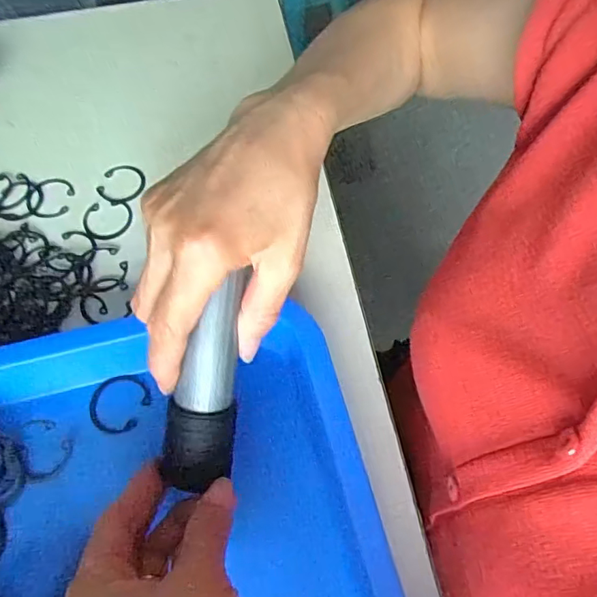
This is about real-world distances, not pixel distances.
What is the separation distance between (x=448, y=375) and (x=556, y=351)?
0.186ft

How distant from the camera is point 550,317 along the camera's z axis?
19.2 cm

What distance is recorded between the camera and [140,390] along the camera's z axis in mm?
314

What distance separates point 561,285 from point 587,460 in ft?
0.21

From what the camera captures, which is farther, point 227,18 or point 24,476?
point 227,18

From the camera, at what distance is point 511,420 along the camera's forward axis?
7.85 inches

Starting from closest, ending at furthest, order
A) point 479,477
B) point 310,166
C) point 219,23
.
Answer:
point 479,477
point 310,166
point 219,23

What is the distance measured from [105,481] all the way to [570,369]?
0.836ft

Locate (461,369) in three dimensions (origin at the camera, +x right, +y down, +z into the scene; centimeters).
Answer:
(7.4, 3.2, 22.6)

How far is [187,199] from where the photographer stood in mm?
227

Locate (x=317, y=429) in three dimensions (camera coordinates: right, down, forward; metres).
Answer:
(0.012, 0.083, 0.317)

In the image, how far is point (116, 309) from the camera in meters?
0.34

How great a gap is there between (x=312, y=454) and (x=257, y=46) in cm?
41.4

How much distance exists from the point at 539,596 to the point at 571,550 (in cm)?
2.2

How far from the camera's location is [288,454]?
12.30 inches

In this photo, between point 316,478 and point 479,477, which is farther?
point 316,478

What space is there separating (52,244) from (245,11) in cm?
30.1

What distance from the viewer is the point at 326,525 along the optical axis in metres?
0.30

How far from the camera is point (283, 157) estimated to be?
23.5cm

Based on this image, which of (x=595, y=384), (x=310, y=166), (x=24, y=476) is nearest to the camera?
(x=595, y=384)

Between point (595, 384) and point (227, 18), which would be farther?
point (227, 18)

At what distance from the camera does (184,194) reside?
0.23 meters

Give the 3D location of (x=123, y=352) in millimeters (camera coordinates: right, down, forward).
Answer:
(-107, 33, 304)
